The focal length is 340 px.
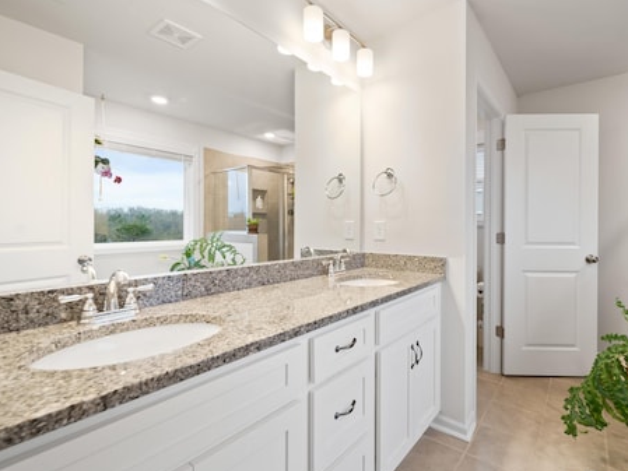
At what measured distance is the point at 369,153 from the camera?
2146 millimetres

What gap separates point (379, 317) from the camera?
51.8 inches

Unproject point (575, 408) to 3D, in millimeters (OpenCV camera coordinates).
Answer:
(1148, 760, 1369)

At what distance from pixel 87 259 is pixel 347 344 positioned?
851 mm

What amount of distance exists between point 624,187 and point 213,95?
3.14 m

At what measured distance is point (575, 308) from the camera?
2331 millimetres

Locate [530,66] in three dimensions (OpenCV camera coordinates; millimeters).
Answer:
(1707, -1325, 2444)

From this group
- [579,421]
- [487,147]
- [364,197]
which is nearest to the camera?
[579,421]

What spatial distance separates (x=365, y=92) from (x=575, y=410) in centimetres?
204

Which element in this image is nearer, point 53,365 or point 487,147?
point 53,365

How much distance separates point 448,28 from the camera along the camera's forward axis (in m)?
1.80

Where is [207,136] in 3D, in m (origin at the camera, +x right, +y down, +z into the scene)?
(-0.41, -0.40, 1.43)

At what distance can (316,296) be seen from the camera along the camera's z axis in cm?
138

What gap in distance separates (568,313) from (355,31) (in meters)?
2.50

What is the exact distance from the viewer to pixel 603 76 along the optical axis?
2.52 m

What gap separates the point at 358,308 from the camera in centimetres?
120

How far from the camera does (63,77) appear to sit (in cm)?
108

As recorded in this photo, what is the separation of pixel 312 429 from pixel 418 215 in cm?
129

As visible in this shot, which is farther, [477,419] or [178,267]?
[477,419]

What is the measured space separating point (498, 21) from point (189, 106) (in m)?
1.88

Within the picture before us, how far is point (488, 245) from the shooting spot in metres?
2.54

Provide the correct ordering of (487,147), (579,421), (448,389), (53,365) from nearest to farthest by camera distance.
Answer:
(53,365) < (579,421) < (448,389) < (487,147)

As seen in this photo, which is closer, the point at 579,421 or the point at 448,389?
the point at 579,421
